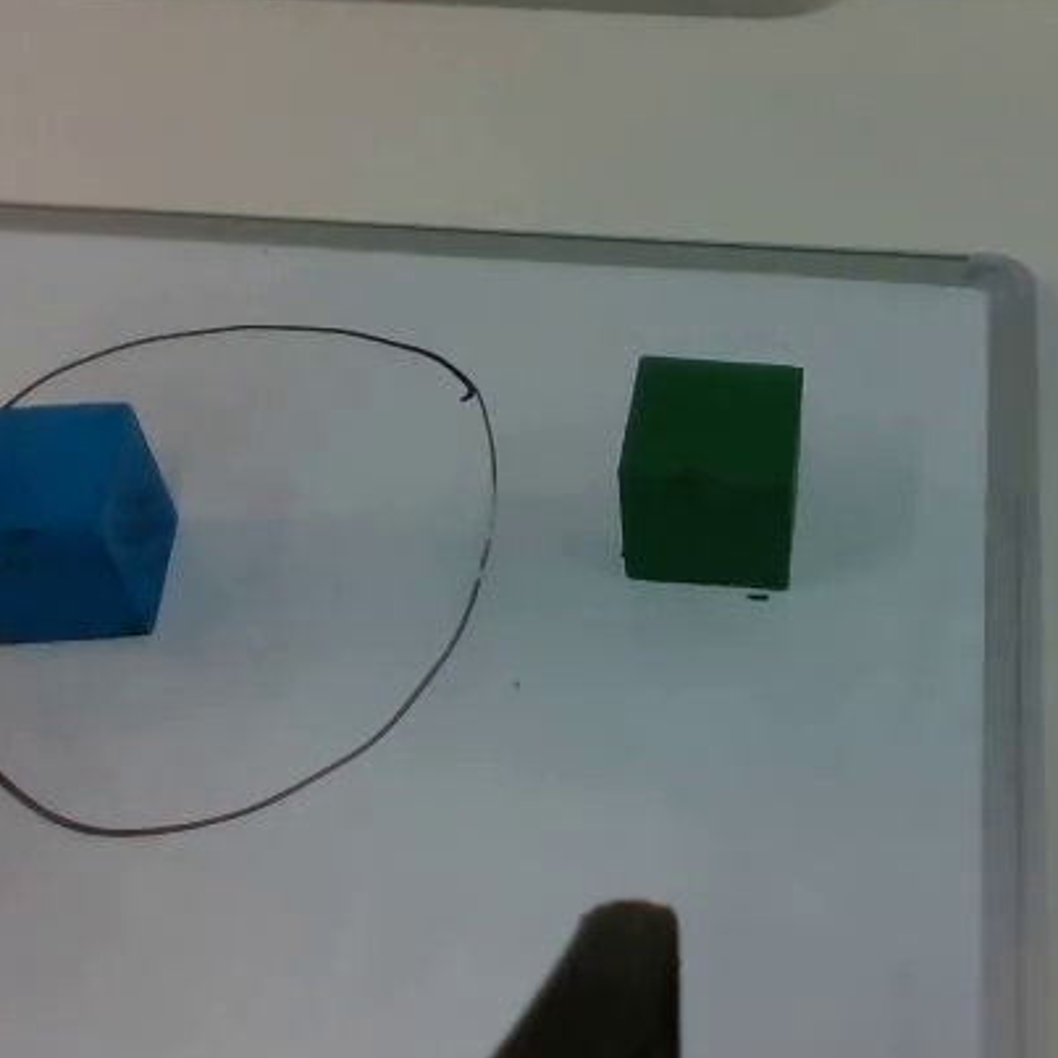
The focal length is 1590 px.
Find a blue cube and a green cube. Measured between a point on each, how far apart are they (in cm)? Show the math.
Blue cube: at (48, 515), depth ≈ 44.2 cm
Green cube: at (707, 476), depth ≈ 45.3 cm
Offset in the image plane ≈ 18.0 cm
Depth offset = 45.3 - 44.2 = 1.1 cm
Total distance = √(offset in the image plane² + depth offset²) = √(18.0² + 1.1²) = 18.0 cm
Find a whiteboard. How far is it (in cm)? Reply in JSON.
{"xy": [282, 983], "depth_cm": 40.5}
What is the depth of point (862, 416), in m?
0.54
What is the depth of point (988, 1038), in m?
0.39
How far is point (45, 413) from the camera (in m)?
0.47
